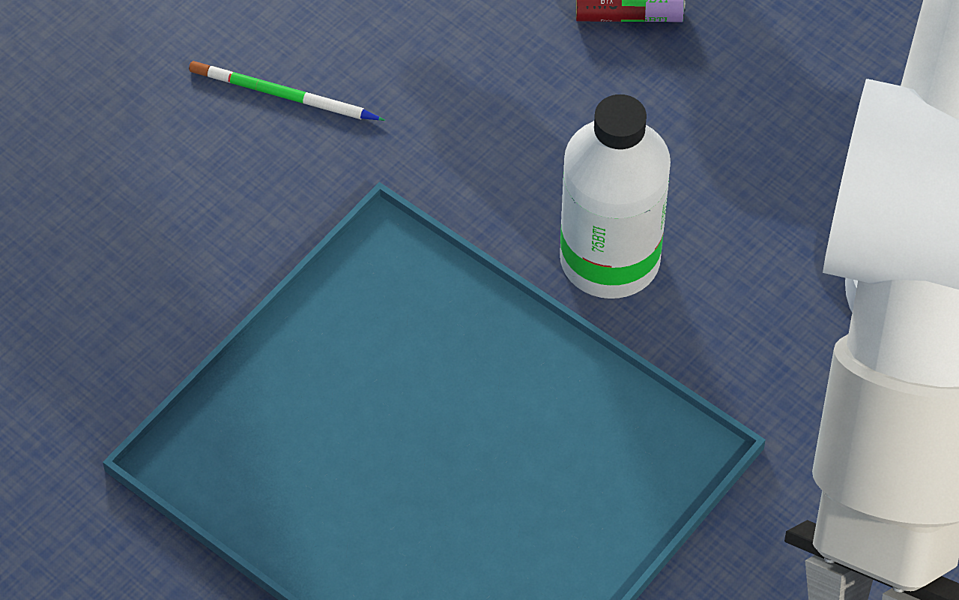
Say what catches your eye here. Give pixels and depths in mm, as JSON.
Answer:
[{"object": "battery", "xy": [630, 10], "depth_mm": 1840}, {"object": "bottle", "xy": [614, 201], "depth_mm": 1653}]

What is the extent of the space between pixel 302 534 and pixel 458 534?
0.091m

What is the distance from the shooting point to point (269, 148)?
1801 mm

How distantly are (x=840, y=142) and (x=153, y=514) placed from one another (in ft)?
1.638

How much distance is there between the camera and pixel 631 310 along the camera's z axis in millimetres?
1737

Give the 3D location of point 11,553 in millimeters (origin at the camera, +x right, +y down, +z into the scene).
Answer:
(-273, 148, 1648)

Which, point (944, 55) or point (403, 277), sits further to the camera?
point (403, 277)

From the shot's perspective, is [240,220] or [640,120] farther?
[240,220]

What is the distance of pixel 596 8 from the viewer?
1.839 m

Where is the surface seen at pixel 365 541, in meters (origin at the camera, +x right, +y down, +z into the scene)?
(-0.067, 0.140, 1.649)

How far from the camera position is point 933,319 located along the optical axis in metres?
1.140

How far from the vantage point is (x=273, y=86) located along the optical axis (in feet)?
5.965

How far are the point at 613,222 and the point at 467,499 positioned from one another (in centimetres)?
18.5

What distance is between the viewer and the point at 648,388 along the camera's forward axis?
170.4 centimetres

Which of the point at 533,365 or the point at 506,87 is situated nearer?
the point at 533,365

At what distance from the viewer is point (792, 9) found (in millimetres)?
1861

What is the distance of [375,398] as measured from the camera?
1700 mm

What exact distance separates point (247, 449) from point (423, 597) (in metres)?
0.144
